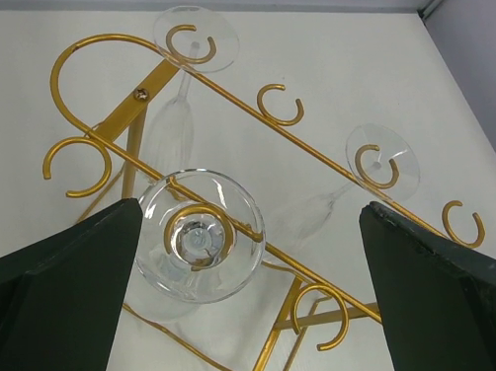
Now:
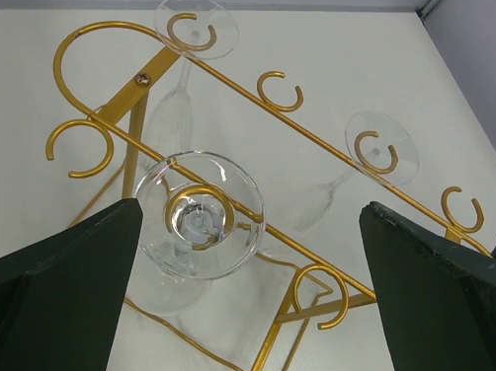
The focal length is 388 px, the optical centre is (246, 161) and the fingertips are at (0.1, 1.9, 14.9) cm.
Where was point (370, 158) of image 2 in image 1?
[370, 172]
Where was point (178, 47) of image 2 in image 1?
[177, 61]
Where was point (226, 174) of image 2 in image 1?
[226, 193]
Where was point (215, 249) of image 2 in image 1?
[216, 268]
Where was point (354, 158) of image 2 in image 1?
[354, 172]
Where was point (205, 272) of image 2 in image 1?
[204, 296]
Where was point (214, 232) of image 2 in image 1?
[213, 252]
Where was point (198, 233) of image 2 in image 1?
[196, 253]
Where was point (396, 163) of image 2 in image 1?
[396, 177]
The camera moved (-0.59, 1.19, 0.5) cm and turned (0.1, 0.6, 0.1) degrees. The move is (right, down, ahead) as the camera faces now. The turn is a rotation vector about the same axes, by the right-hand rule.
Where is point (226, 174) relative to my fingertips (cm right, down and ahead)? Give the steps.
Same point in image 1: (226, 193)
Lens distortion: small
Without the rotation = (226, 193) rotated by (-0.1, -0.6, -0.1) degrees = (222, 194)
Parallax in y = 194 - 174 = 20 px
Pixels from centre = 194 - 161 = 33 px
Depth = (focal length × move down - pixels from centre × move ahead) / parallax = (388 × 1.19 - 33 × 0.5) / 20 = (461.72 - 16.5) / 20 = 445.22 / 20 = 22.3 cm
Right of the camera = (x - centre x) × depth / focal length = (226 - 246) × 22.3 / 388 = -1.1 cm
Down from the camera = (y - centre y) × depth / focal length = (174 - 161) × 22.3 / 388 = 0.7 cm
Offset = (right, down, depth) - fingertips = (-1.1, 0.7, 22.3) - (0.1, 1.9, 14.9) = (-1.2, -1.2, 7.4) cm
Would the fingertips close on that exact spot? no
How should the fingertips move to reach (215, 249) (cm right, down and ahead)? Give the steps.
Same point in image 1: (216, 268)
Lens distortion: small
Without the rotation = (216, 268) rotated by (-0.1, -0.6, -0.1) degrees = (212, 269)
Parallax in y = 269 - 249 = 20 px
Pixels from centre = 269 - 161 = 108 px
Depth = (focal length × move down - pixels from centre × move ahead) / parallax = (388 × 1.19 - 108 × 0.5) / 20 = (461.72 - 54) / 20 = 407.72 / 20 = 20.4 cm
Right of the camera = (x - centre x) × depth / focal length = (215 - 246) × 20.4 / 388 = -1.6 cm
Down from the camera = (y - centre y) × depth / focal length = (249 - 161) × 20.4 / 388 = 4.6 cm
Offset = (right, down, depth) - fingertips = (-1.6, 4.6, 20.4) - (0.1, 1.9, 14.9) = (-1.7, 2.7, 5.5) cm
Would the fingertips close on that exact spot? no
